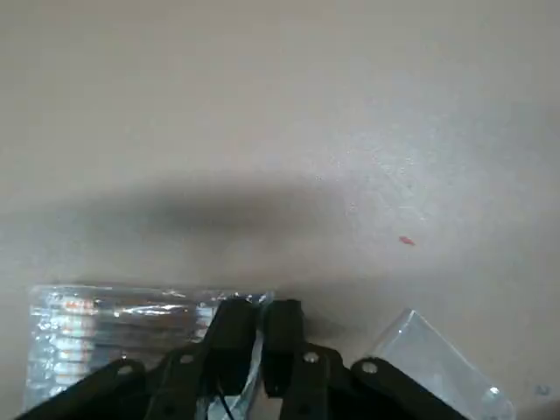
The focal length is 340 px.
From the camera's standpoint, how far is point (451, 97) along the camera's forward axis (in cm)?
16.5

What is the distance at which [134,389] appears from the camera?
9.3 centimetres

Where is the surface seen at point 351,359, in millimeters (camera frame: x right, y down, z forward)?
(34, 73, 169)

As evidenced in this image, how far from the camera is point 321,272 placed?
16.8 cm

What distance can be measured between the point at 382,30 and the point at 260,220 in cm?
11.1

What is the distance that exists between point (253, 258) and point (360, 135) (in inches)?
3.18

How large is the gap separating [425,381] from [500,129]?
0.428ft

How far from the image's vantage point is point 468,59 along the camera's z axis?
164 mm

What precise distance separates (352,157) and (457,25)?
0.082 meters

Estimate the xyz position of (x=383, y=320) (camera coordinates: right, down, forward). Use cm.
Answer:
(5.0, 5.3, 16.8)

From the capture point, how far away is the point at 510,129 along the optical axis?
0.164 meters

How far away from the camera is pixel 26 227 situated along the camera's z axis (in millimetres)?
172

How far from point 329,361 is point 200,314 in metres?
0.089

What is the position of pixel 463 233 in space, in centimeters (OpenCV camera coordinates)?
(8.9, 1.0, 16.6)

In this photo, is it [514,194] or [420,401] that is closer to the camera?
[420,401]

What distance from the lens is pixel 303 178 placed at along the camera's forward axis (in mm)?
168

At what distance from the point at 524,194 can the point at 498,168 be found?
1.8cm

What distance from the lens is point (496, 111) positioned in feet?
0.539

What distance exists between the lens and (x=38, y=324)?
173 mm

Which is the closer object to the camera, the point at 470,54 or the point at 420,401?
the point at 420,401
